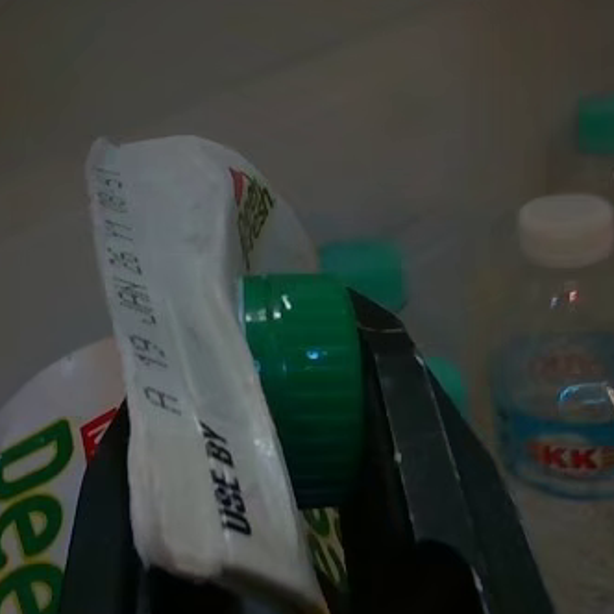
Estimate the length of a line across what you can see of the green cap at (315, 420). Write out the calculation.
True size: about 2.6 cm
Edge pixels: (293, 274), (329, 506)
Size in pixels = sqrt((329 - 293)^2 + (506 - 274)^2) = 235 px
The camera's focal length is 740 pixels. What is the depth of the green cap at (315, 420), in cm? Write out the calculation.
Distance = focal length * true size / size in pixels = 740 * 2.6 / 235 = 8.2 cm
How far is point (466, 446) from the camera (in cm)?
7.1
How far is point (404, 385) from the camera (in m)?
0.074
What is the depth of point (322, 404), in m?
0.077
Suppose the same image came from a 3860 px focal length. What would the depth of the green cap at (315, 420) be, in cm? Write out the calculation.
Distance = focal length * true size / size in pixels = 3860 * 2.6 / 235 = 42.7 cm
